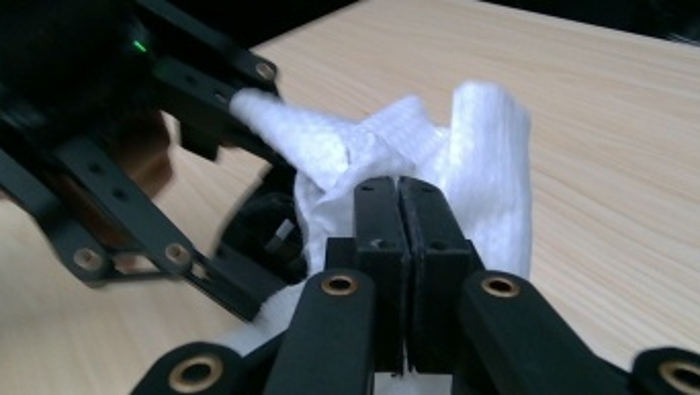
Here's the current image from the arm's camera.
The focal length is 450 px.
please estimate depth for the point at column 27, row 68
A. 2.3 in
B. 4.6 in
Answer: B
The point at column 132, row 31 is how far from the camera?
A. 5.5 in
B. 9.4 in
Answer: A
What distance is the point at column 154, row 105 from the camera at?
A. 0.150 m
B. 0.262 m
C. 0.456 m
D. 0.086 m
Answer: A
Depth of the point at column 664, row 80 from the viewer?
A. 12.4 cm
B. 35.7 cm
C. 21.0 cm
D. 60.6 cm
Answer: B
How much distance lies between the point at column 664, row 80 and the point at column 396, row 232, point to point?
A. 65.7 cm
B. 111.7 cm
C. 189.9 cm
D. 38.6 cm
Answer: D
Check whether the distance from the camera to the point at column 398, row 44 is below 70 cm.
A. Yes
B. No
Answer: A
